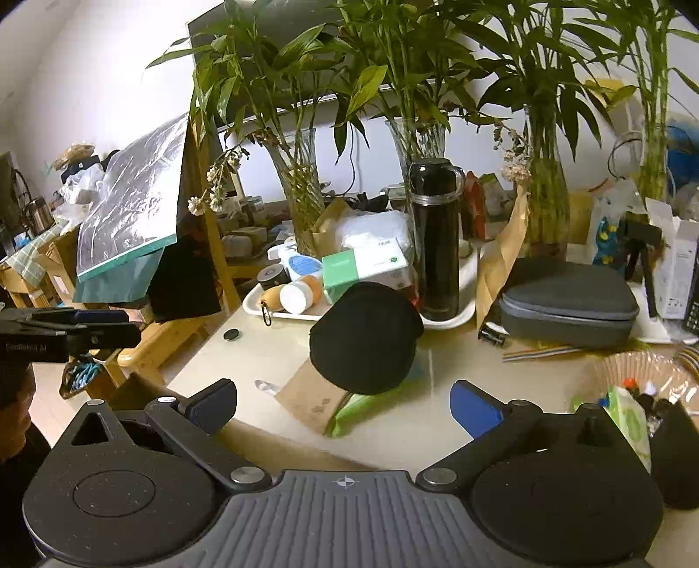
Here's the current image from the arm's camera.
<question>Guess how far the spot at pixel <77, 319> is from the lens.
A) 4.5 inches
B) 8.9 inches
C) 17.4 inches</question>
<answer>B) 8.9 inches</answer>
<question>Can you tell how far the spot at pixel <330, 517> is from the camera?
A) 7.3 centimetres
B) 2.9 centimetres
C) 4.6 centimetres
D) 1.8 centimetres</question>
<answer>C) 4.6 centimetres</answer>
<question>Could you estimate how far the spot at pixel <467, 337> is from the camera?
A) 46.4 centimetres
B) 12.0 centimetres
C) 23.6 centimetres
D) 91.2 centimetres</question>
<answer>A) 46.4 centimetres</answer>
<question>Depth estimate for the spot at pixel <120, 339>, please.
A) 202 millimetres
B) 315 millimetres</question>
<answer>A) 202 millimetres</answer>
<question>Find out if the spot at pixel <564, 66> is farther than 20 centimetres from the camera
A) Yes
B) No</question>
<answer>A) Yes</answer>
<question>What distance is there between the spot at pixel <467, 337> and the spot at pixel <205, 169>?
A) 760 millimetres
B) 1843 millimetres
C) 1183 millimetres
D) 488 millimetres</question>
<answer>A) 760 millimetres</answer>
